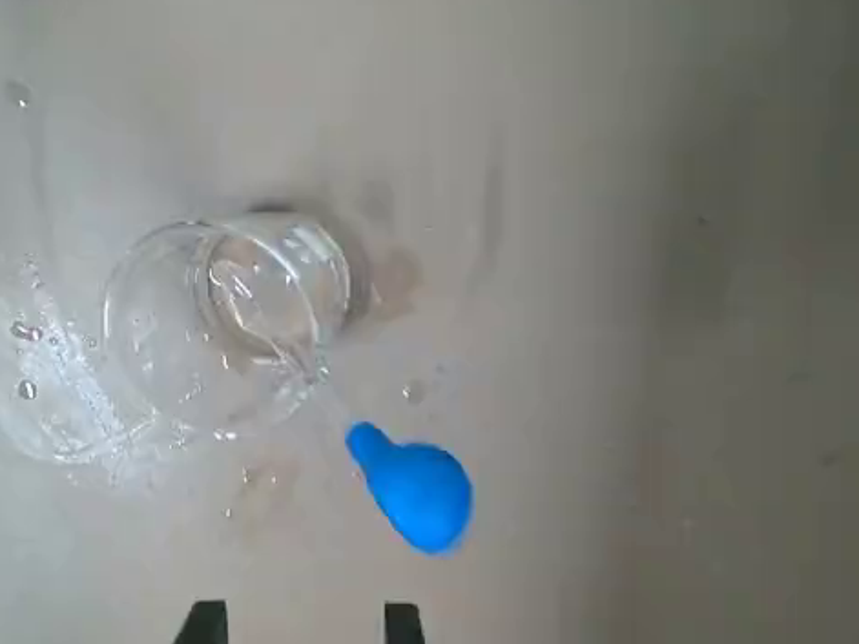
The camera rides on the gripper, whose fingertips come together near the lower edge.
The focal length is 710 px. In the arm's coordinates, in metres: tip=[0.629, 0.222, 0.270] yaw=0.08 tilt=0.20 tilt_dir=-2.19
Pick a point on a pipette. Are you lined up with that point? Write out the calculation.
Pipette: pixel (411, 489)
Where the gripper would land: (365, 450)
Offset right in the picture ~ 0.020 m
Offset up in the picture ~ 0.008 m (measured in the arm's xy plane; from this camera angle, the point appears below the landing spot)
Picture right, in the arm's axes = (cos(yaw), sin(yaw)) = (cos(0.08), sin(0.08)) = (0.997, 0.080)
Picture up, in the arm's axes = (-sin(yaw), cos(yaw)) = (-0.080, 0.997)
Move = offset right * picture right + offset up * picture up = 0.020 * (0.997, 0.080) + 0.008 * (-0.080, 0.997) = (0.019, 0.010) m
New position = tip + move = (0.629, 0.222) + (0.019, 0.010) = (0.648, 0.232) m
Distance to move = sqrt(0.019**2 + 0.010**2) = 0.021 m
Lined up (within 0.02 m)? 0.021 >= 0.02, so no
